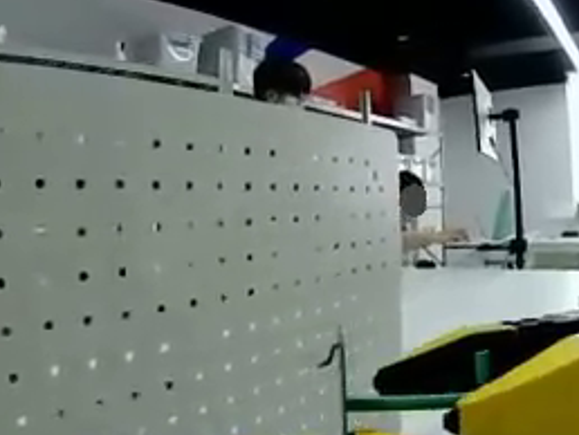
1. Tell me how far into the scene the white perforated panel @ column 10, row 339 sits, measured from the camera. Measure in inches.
8.5
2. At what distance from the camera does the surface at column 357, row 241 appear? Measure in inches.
17.6
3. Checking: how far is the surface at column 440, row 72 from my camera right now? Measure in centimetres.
509.0
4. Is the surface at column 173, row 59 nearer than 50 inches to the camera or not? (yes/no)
no
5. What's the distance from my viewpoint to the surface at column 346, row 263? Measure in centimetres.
43.5
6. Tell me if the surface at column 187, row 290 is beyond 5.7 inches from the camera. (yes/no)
yes
